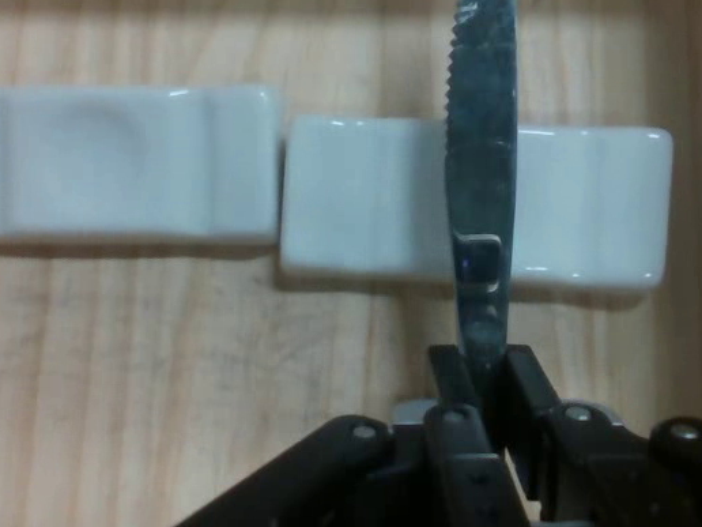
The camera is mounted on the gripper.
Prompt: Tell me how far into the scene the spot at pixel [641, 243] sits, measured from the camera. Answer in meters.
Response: 0.230 metres

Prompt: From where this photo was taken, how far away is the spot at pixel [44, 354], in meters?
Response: 0.249 metres

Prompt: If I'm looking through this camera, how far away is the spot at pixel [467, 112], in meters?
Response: 0.173 metres

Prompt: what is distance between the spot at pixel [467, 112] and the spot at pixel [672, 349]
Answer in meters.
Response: 0.111 metres

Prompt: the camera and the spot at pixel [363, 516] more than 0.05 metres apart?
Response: yes

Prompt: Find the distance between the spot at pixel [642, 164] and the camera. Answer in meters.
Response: 0.231 metres

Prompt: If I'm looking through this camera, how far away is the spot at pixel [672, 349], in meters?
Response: 0.240 metres

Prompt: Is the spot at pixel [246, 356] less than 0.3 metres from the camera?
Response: yes

